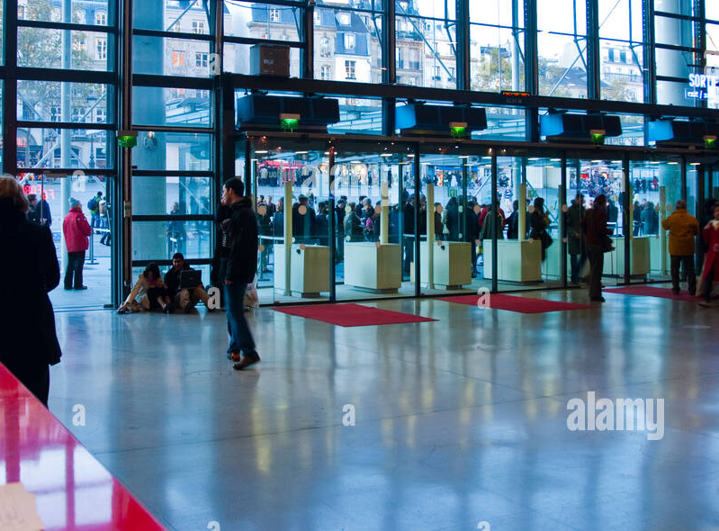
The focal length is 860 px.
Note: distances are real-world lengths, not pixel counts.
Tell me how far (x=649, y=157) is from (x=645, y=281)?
227 centimetres

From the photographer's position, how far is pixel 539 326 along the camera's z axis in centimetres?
1019

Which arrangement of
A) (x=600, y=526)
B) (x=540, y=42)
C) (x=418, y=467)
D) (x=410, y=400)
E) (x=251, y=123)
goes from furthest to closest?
(x=540, y=42)
(x=251, y=123)
(x=410, y=400)
(x=418, y=467)
(x=600, y=526)

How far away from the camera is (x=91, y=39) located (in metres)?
11.5

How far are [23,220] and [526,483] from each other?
277 centimetres

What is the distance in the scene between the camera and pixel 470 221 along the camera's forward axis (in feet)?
47.0

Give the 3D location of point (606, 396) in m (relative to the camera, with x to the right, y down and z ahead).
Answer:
(1.81, 0.95, 6.38)

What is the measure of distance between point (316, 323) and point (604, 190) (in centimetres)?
722

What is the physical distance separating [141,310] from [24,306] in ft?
24.5

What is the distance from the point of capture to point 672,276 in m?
13.4

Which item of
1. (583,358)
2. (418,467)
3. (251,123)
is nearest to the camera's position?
(418,467)

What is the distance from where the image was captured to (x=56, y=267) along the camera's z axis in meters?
4.32

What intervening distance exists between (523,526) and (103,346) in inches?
229

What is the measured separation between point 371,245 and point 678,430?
8.25 meters

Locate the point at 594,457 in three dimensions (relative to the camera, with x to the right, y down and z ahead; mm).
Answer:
(1302, 1063, 4861)

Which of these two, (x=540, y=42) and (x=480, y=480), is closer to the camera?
(x=480, y=480)

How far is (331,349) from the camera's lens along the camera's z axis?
8500mm

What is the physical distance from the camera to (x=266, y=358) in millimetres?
7983

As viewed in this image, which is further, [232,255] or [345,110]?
[345,110]

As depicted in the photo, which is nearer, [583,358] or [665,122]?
[583,358]

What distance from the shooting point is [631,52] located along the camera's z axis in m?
15.7

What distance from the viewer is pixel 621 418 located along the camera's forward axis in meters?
5.73

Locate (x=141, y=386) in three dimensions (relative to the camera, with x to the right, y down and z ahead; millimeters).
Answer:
(-1676, 928, 6671)
